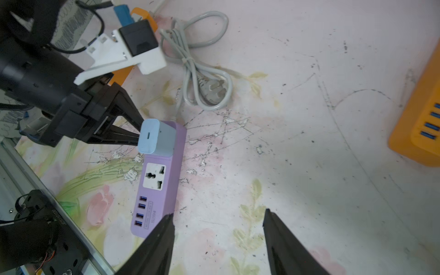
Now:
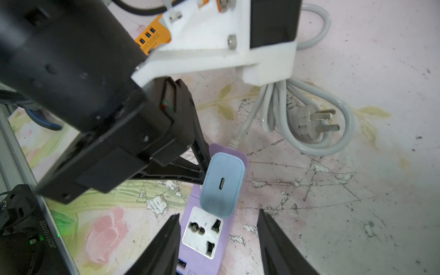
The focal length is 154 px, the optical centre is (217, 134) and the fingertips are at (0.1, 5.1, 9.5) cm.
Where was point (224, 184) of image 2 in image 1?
[150, 135]
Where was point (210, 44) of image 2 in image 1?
[116, 59]
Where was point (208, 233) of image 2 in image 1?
[158, 176]
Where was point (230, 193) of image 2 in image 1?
[154, 139]
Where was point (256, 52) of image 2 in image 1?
[136, 57]
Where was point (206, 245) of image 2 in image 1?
[157, 183]
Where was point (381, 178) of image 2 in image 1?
[264, 116]
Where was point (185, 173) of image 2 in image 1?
[133, 139]
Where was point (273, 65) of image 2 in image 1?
[150, 61]
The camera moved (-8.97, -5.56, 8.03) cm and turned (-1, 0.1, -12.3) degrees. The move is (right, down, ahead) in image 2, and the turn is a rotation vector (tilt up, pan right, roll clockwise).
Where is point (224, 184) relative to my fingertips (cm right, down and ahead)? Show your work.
In image 1: (150, 135)
Lens distortion: small
With the camera's turn undone = (150, 135) rotated by (1, -0.1, 12.3) degrees = (151, 118)
Shift in x = 151 − 224 = -73 px
Pixels from centre = 151 − 217 = -66 px
Depth = (focal length × move right − pixels from centre × move ahead) ÷ shift = (154 × (-8.97) − (-66) × 8.03) ÷ (-73) = (-1381.38 − (-529.98)) ÷ (-73) = -851.4 ÷ (-73) = 11.7 cm
Right of the camera ≈ 0.5 cm
Down from the camera ≈ 3.5 cm
Offset = (right, down, depth) − fingertips = (0.5, 3.5, 11.7) − (0.1, 5.1, 9.5) = (0.4, -1.6, 2.2) cm
Between the fingers? no
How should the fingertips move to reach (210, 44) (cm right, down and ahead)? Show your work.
In image 1: (116, 59)
Lens distortion: small
With the camera's turn undone = (116, 59) rotated by (1, -0.1, 12.3) degrees = (133, 35)
Shift in x = 133 − 210 = -77 px
Pixels from centre = 133 − 217 = -84 px
Depth = (focal length × move right − pixels from centre × move ahead) ÷ shift = (154 × (-8.97) − (-84) × 8.03) ÷ (-77) = (-1381.38 − (-674.52)) ÷ (-77) = -706.86 ÷ (-77) = 9.2 cm
Right of the camera ≈ -0.4 cm
Down from the camera ≈ -5.0 cm
Offset = (right, down, depth) − fingertips = (-0.4, -5.0, 9.2) − (0.1, 5.1, 9.5) = (-0.5, -10.1, -0.3) cm
Between the fingers? no
